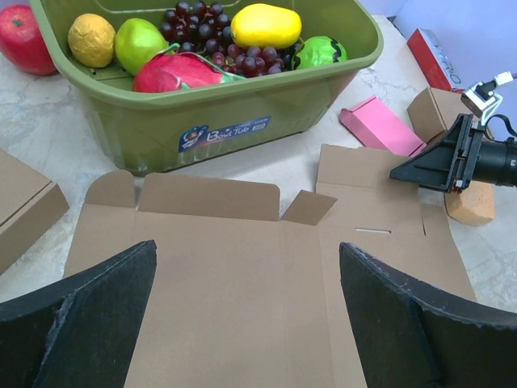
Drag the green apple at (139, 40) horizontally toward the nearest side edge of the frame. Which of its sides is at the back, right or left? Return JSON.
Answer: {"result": "right"}
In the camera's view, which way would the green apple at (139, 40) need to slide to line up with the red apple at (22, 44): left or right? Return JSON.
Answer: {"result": "left"}
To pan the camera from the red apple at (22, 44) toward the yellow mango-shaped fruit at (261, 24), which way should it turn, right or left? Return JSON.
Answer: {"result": "right"}
